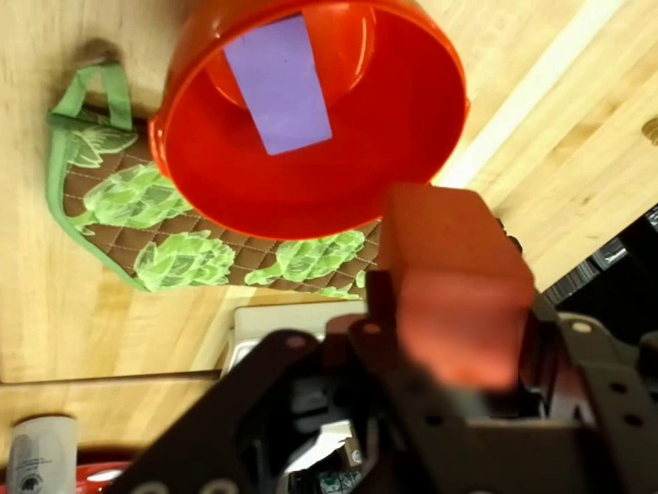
* **Euclidean the orange block near [458, 267]–the red bowl near [390, 143]:** 5.4 inches
* **distance camera to the point at [164, 134]:** 7.8 inches
* **the flat purple block near [280, 85] observed depth:** 9.6 inches
* **the point at [428, 422] to the flat purple block near [280, 85] dist:** 7.7 inches
* **the orange block near [458, 267] depth:** 5.6 inches
* **the red bowl near [390, 143] or the point at [428, 422] in front:** the point at [428, 422]
